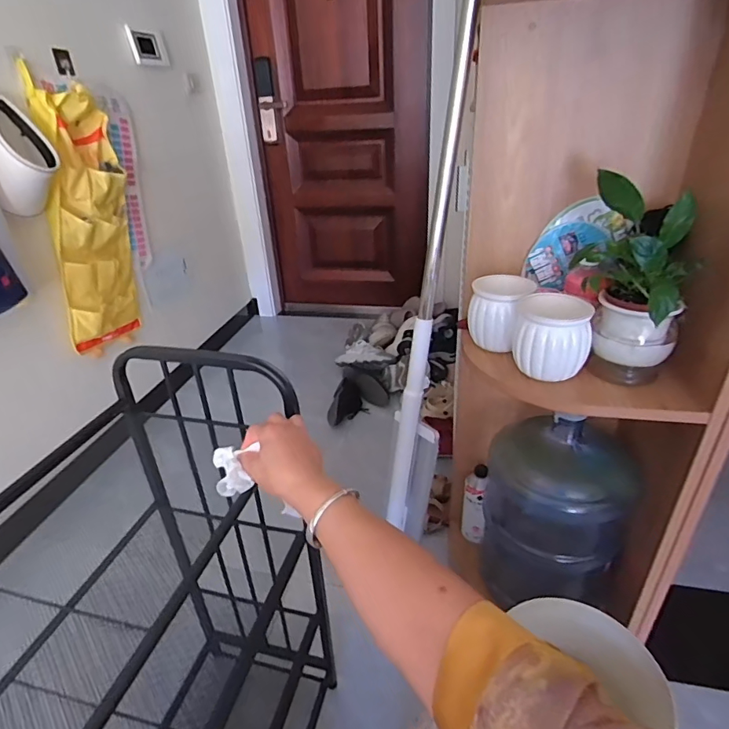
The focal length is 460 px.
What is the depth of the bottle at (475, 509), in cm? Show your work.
Endpoints: (477, 464), (473, 543)
Physical size ≈ 19.0 cm
Size in the image = √((477 - 473)² + (543 - 464)²) = 79 px
Depth = focal length × physical size / size in the image = 460 × 19.0 / 79 = 110.6 cm
